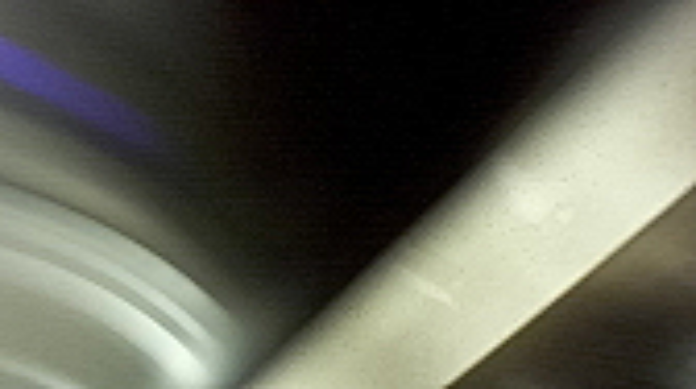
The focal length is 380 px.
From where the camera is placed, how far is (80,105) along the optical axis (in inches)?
6.52

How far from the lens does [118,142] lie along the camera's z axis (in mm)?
177

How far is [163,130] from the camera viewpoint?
0.17 metres

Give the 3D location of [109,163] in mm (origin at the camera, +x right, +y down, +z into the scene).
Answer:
(-119, -15, 187)

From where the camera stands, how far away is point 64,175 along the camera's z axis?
0.19m

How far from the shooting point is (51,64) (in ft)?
0.50

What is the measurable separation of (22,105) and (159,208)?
0.241 ft

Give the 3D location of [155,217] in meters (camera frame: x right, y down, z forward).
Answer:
(-0.106, 0.013, 0.207)

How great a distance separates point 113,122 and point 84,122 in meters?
0.01

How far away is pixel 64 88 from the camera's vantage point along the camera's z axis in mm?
160

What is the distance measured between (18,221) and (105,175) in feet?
0.18

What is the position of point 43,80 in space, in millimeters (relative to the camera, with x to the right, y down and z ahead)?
(-127, -47, 157)

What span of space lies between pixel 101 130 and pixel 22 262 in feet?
0.34

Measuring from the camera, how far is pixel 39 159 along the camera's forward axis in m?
0.18

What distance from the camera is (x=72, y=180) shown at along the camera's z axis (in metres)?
0.19

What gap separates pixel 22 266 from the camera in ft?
0.69
